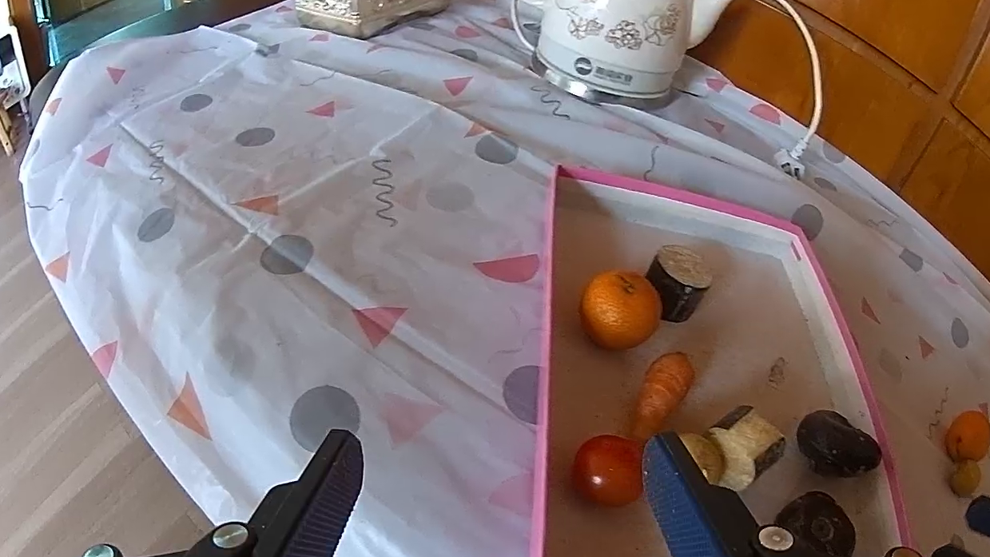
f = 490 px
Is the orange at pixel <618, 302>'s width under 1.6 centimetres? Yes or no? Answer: No
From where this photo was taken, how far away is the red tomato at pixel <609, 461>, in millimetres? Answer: Roughly 178 millimetres
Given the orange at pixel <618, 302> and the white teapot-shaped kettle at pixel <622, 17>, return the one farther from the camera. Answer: The white teapot-shaped kettle
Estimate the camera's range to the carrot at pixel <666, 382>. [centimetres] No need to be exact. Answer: Roughly 21 centimetres
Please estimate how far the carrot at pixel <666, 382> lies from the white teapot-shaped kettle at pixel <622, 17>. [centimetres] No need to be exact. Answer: Roughly 34 centimetres
